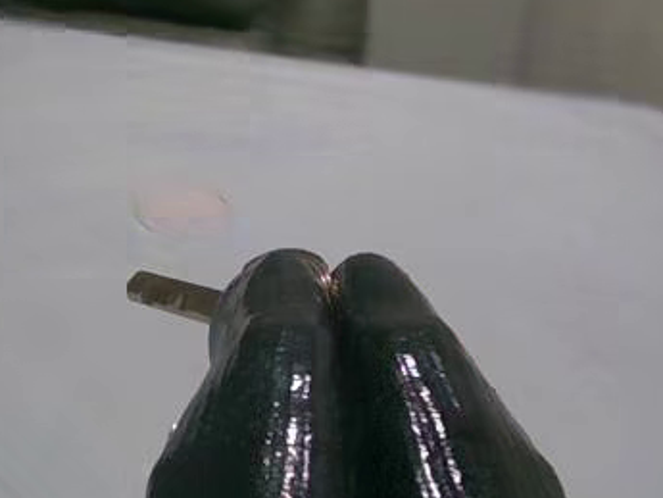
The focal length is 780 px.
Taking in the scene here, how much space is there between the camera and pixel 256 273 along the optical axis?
97mm

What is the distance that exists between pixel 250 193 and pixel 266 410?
1.260 ft

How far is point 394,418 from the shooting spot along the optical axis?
67 mm

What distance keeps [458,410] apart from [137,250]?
31.2 centimetres

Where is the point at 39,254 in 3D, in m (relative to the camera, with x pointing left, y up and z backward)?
(0.133, -0.003, -0.346)

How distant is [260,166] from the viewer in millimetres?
489

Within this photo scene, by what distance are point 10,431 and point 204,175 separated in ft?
0.796

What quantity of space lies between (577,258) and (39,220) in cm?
27.8

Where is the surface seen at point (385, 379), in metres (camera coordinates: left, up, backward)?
(-0.005, -0.011, -0.070)

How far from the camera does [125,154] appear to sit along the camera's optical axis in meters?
0.475

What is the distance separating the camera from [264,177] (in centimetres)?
46.9

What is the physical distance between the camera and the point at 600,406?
30.5 cm

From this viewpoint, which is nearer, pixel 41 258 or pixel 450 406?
pixel 450 406

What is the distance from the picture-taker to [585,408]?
0.302 meters

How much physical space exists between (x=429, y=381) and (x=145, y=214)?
34.9cm

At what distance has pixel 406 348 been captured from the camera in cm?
7.2

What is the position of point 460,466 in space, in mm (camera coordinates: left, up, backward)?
(-10, -17, -64)

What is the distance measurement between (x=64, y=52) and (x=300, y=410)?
0.846 metres

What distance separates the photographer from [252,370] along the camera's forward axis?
68 millimetres
